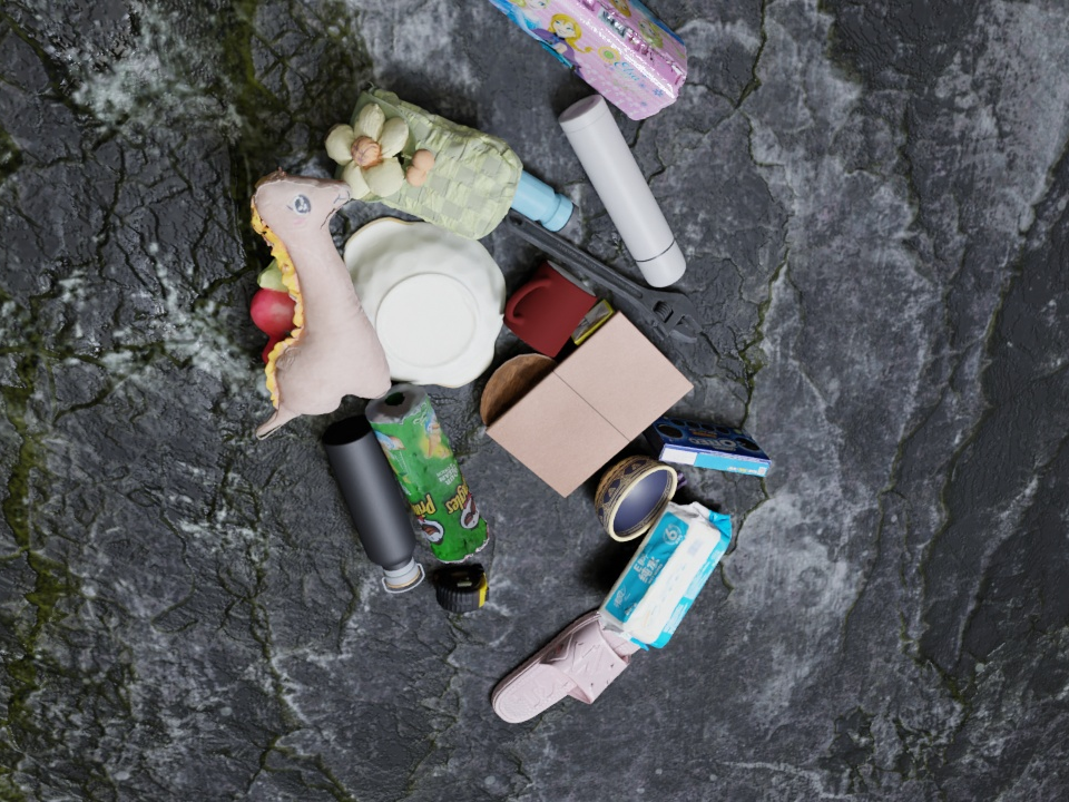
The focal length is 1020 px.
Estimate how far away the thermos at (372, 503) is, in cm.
119.0
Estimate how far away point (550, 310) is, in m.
1.08
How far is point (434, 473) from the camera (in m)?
1.13
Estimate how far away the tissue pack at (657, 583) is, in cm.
131.5
